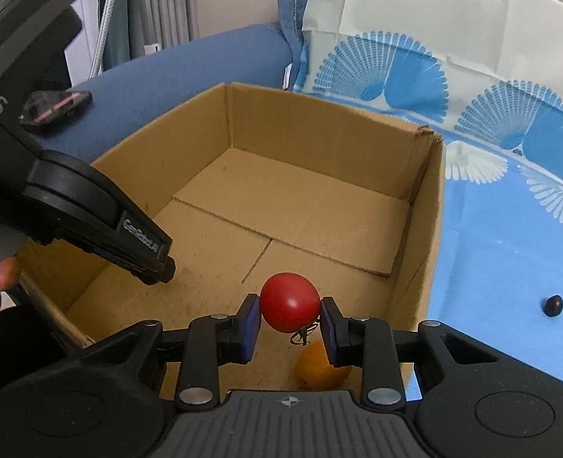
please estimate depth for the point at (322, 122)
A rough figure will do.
361 millimeters
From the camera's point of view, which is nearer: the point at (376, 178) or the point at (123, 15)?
the point at (376, 178)
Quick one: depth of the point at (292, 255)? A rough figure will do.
313 millimeters
